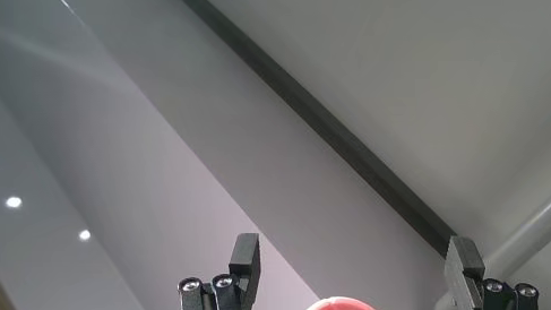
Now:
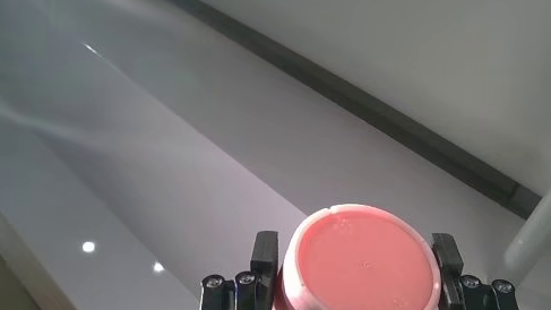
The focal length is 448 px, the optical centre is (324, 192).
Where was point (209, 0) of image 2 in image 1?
out of view
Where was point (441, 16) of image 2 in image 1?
[425, 73]
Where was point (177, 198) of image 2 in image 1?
[128, 180]
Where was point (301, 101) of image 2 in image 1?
[275, 114]
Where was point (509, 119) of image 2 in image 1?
[463, 182]
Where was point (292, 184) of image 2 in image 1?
[252, 198]
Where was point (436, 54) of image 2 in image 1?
[412, 106]
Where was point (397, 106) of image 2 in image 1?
[365, 143]
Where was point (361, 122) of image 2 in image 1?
[327, 149]
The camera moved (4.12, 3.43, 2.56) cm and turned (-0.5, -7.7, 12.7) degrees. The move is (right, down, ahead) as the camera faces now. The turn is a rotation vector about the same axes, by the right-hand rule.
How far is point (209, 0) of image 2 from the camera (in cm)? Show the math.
In image 1: out of view, so can't triangulate
Depth by eye ≈ 129.0 cm
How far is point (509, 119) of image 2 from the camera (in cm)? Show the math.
In image 1: (463, 182)
Lens distortion: small
Without the rotation = (463, 182) rotated by (0.5, 7.7, -12.7) degrees = (525, 139)
Shift in y = 139 - 119 = 20 px
Pixels from centre = 139 - 192 = -53 px
Depth = (focal length · move down - pixels from centre · move ahead) / shift = (448 · 3.43 - (-53) · 2.56) / 20 = (1536.64 - (-135.68)) / 20 = 1672.32 / 20 = 83.6 cm
